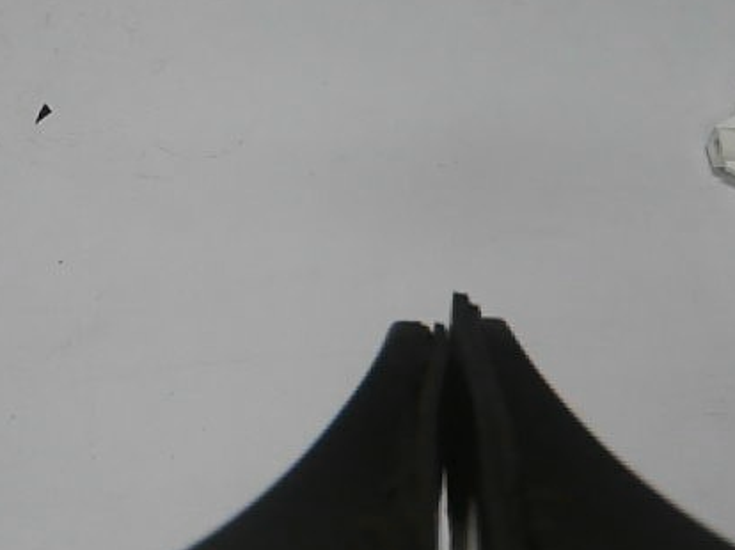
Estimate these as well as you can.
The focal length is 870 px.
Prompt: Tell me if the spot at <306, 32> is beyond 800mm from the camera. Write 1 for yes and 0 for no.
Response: 0

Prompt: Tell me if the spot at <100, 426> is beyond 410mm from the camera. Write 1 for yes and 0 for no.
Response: 0

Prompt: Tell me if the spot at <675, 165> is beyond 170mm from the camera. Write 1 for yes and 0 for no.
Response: 1

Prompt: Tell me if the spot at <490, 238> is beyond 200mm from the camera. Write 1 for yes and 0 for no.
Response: 1

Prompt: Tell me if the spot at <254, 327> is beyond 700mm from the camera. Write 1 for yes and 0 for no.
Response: 0

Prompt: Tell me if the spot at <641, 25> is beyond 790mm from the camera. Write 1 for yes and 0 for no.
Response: 0

